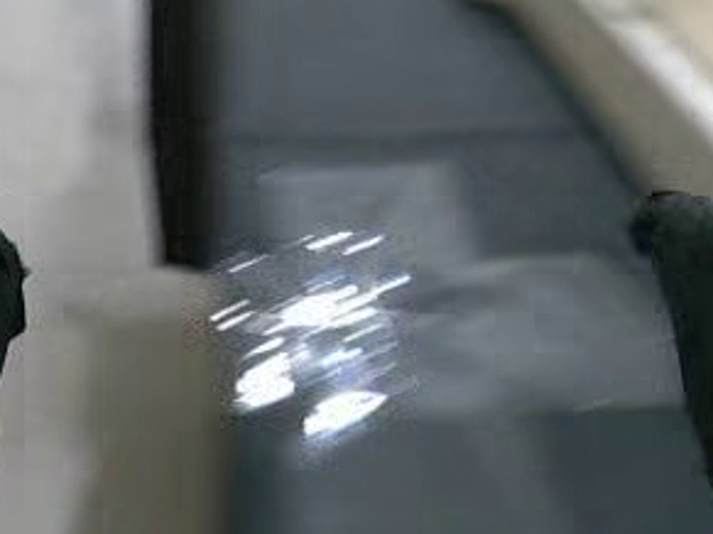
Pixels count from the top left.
Question: Camera distance of the point at 466,162?
Answer: The depth of the point at 466,162 is 34.5 centimetres.

Question: Which one is closer to the lens, the point at 439,344 or the point at 300,170, in this image?
Answer: The nearer to the camera, of the point at 439,344 and the point at 300,170, is the point at 439,344.

Question: I'd like to know the distance between the point at 439,344 and the point at 368,167.
Answer: Going straight from the point at 439,344 to the point at 368,167 covers 8.6 centimetres.

Question: For my depth test, please say which of the point at 564,451 and the point at 368,167 is the farther object.
Answer: Of the two, the point at 564,451 and the point at 368,167, the farther is the point at 368,167.

